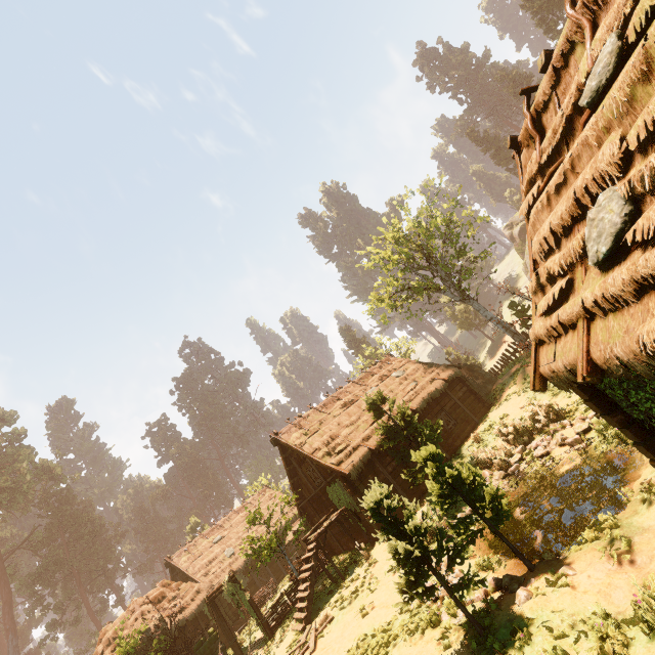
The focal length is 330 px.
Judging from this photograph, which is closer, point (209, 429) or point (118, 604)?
point (118, 604)

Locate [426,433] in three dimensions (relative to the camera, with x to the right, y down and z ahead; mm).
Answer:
(4575, 4907, 15172)

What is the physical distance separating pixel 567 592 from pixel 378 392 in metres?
11.0

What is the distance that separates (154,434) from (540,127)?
83220mm

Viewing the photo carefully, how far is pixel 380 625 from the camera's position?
10.3 metres

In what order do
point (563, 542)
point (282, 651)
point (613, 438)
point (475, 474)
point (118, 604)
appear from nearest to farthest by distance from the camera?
point (475, 474)
point (563, 542)
point (613, 438)
point (282, 651)
point (118, 604)

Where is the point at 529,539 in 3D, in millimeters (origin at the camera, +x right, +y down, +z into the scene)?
(6230, 6545, 10094)

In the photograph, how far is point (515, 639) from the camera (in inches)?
248

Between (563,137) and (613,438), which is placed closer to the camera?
(563,137)

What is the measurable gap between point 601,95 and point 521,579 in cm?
1001

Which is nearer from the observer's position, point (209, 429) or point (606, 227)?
point (606, 227)

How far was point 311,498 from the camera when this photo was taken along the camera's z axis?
20625 mm

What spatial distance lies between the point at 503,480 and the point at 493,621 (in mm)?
8319

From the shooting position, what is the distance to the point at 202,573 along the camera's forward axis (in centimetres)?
2734

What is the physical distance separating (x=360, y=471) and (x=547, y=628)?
10.9m

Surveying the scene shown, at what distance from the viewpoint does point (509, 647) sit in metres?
6.36

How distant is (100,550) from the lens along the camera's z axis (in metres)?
50.1

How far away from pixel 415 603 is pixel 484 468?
8092mm

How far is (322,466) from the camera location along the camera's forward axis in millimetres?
17453

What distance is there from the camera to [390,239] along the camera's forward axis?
86.4 ft

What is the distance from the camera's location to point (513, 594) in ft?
25.1

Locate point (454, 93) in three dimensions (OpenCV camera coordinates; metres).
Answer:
(25.87, -47.49, 66.50)

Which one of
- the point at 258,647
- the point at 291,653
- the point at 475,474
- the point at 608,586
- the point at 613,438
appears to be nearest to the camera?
the point at 608,586
